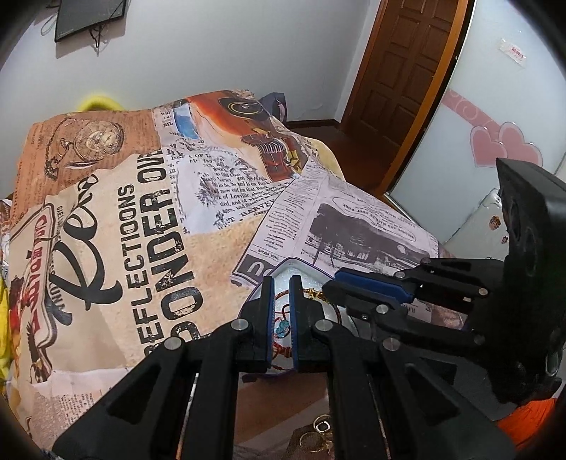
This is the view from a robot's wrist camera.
So how far away from us is the point at (429, 222) in this picture?
40.7 inches or so.
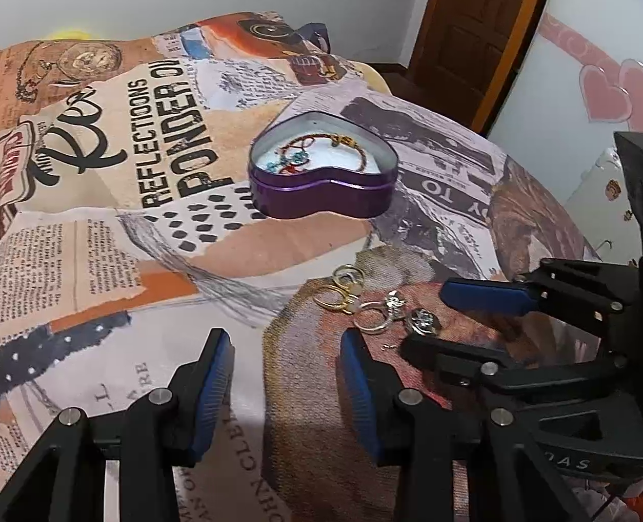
So how far away from us is the point at (507, 335) in this picture?
6.5 inches or so.
